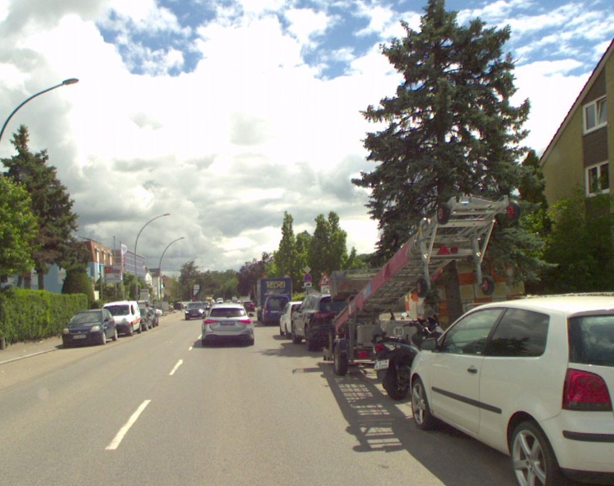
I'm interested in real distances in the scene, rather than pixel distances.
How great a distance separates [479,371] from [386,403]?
3254 millimetres

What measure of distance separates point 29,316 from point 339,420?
1952 centimetres

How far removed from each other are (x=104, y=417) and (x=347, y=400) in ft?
11.8

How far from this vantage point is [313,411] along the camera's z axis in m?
7.65

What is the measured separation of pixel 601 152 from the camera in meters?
25.7

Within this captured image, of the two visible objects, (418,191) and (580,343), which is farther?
(418,191)

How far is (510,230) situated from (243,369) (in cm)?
1112

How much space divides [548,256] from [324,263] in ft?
102

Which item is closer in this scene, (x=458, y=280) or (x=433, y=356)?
(x=433, y=356)

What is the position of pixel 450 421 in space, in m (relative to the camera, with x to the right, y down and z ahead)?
(1.38, 1.78, 5.81)

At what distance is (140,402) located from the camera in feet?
26.6

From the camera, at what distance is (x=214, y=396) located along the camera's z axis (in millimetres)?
8661

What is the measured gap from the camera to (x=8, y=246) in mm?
19719

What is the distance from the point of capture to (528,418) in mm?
4376

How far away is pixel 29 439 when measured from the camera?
5.77 meters

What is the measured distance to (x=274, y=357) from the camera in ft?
48.9

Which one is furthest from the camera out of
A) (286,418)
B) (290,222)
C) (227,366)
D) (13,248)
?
(290,222)

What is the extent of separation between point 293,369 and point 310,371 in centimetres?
61

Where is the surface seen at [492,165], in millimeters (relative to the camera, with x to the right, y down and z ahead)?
(5550, -2286, 19178)

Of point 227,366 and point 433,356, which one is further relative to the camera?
point 227,366

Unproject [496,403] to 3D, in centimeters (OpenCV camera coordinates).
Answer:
(149, 131, 480)

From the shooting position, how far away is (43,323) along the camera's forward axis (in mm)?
24068

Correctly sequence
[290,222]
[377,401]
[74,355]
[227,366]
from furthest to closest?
[290,222] > [74,355] > [227,366] > [377,401]
